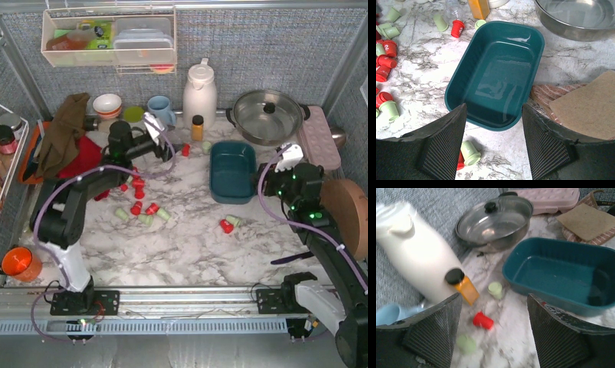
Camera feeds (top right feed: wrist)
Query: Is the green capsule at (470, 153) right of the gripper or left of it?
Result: Left
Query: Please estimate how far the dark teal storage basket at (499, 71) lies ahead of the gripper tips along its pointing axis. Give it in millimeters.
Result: About 196 mm
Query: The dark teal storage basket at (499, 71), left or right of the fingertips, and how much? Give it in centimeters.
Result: 1.3 cm to the right
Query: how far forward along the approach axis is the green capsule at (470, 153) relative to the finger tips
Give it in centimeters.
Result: About 0.8 cm
